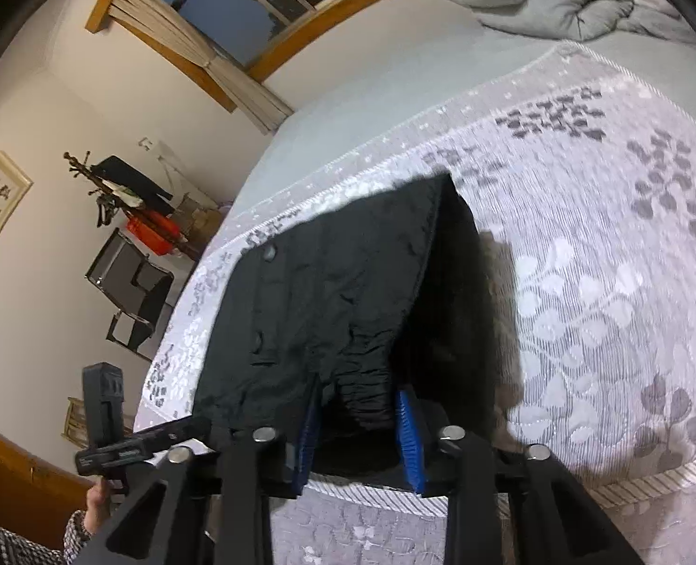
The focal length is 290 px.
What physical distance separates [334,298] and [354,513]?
0.590ft

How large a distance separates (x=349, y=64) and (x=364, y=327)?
2.074 meters

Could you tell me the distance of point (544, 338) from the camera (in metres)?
0.163

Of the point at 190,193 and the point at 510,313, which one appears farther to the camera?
the point at 190,193

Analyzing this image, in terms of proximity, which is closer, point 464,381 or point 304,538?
point 464,381

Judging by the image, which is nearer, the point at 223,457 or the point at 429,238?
the point at 223,457

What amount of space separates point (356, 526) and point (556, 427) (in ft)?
0.564

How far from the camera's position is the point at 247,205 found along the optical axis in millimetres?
937

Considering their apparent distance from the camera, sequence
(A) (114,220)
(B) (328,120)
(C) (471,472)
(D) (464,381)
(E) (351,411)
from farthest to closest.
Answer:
(A) (114,220), (B) (328,120), (D) (464,381), (E) (351,411), (C) (471,472)

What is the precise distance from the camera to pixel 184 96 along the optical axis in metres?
1.791

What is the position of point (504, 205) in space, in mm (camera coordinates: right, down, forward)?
(154, -80, 251)

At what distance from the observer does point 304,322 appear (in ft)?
0.649

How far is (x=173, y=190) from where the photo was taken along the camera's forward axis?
2296mm

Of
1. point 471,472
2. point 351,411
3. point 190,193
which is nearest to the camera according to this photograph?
point 471,472

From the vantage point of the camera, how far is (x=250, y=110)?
1.800m

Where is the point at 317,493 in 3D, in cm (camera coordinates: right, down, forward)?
(-3.0, 19.2, 21.2)

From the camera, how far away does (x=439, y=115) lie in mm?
474

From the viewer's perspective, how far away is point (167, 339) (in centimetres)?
72.2

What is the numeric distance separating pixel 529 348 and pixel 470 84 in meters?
0.587

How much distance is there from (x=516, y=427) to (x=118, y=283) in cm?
200.0

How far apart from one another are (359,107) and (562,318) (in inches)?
36.11

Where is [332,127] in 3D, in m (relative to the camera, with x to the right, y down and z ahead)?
(-0.053, -0.520, 0.866)

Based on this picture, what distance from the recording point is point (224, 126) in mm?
2083
